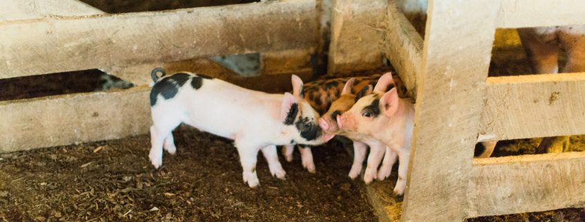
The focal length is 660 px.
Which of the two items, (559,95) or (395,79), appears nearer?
(559,95)

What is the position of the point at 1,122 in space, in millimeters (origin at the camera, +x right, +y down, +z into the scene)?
(-1943, 78, 4379)

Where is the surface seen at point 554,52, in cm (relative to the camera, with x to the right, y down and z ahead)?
(161, -36, 403)

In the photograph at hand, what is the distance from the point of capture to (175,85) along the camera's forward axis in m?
4.13

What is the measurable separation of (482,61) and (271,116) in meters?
1.49

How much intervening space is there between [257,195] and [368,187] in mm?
699

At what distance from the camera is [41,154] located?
4.54 metres

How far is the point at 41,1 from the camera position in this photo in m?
4.01

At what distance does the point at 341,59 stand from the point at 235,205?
1269mm

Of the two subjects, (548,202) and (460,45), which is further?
(548,202)

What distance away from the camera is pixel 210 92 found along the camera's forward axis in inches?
160

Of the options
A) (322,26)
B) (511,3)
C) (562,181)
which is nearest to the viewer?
(511,3)

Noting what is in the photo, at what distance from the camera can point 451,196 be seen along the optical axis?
3.37 meters

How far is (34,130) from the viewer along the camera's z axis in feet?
14.8

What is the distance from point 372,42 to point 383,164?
2.97 feet

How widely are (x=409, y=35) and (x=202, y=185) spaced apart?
5.30ft

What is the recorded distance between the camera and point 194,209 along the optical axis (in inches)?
157

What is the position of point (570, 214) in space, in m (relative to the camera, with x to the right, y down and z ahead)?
(1.61, 0.60, 3.80)

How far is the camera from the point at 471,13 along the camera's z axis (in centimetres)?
273

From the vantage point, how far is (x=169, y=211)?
13.0ft

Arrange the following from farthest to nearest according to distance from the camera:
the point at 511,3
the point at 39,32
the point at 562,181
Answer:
the point at 39,32 → the point at 562,181 → the point at 511,3

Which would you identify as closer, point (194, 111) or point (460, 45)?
point (460, 45)

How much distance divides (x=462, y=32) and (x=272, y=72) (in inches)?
87.0
